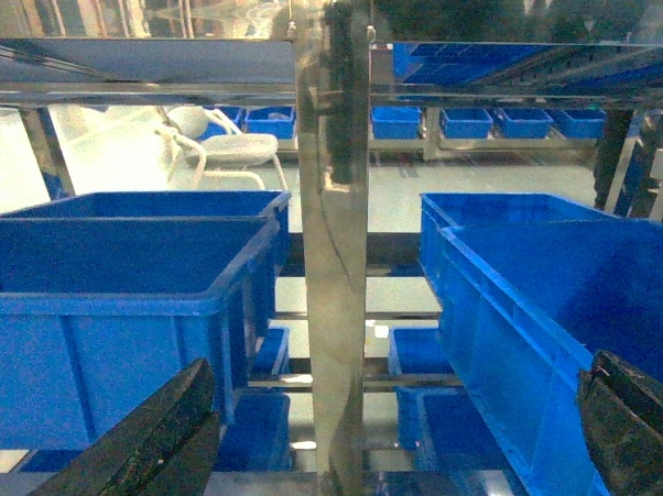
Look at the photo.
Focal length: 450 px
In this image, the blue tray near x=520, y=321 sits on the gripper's right.
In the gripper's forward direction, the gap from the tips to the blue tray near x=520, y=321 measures 9.5 in.
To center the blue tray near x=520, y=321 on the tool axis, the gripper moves 5.2 in right and 6.5 in down.
